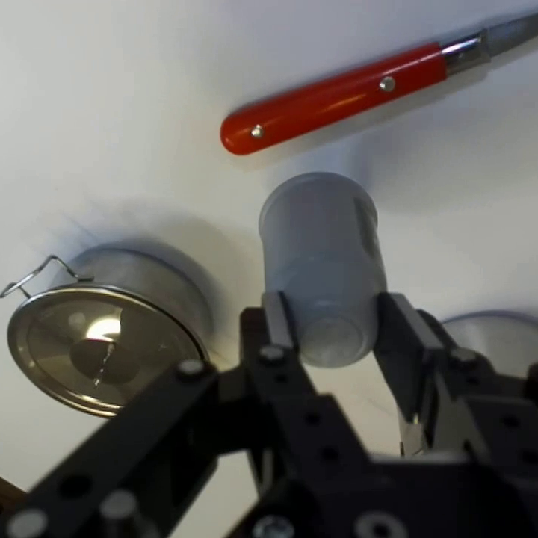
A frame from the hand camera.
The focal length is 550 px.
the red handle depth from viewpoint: 208 mm
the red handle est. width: 16 mm
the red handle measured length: 86 mm
